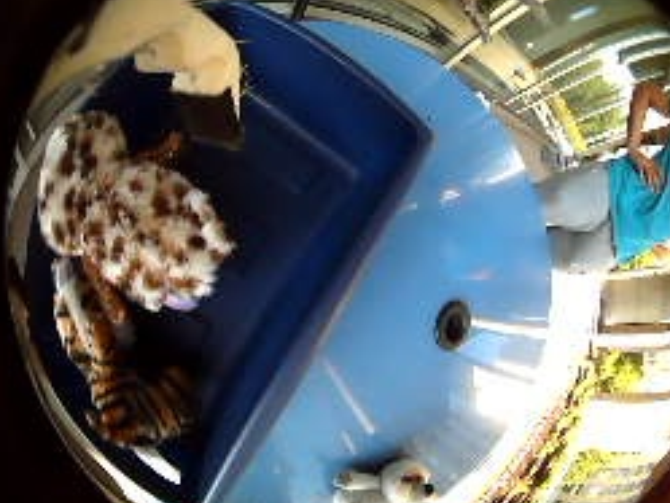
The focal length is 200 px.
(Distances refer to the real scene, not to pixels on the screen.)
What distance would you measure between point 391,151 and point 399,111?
4.0cm

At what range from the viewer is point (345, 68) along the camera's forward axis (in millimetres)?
114

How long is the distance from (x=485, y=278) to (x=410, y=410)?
23.3 cm

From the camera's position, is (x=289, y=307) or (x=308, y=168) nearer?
(x=289, y=307)

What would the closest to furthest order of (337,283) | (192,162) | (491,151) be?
(337,283) < (192,162) < (491,151)

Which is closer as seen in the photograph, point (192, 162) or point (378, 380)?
point (192, 162)

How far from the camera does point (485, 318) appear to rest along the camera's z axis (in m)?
0.271

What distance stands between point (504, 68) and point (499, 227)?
3.899 metres

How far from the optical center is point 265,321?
0.167 meters

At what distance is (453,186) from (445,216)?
0.057 meters

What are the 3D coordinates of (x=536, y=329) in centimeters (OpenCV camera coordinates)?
(51.2, 22.5, 34.9)

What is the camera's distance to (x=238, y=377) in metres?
0.139

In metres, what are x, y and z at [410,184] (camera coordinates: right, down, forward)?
(0.048, -0.044, 0.121)

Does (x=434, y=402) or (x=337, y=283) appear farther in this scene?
(x=434, y=402)

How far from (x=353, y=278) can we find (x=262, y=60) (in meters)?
0.205

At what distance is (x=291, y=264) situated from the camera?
0.187 meters

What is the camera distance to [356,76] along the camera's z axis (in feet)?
0.380

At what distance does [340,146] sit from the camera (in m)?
0.187

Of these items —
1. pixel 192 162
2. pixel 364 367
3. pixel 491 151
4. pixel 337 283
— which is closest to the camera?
pixel 337 283

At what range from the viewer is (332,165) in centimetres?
20.3

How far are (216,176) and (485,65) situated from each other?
3478 millimetres

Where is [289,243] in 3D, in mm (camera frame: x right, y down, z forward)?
(-42, -7, 187)

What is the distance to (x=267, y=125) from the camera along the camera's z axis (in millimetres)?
184
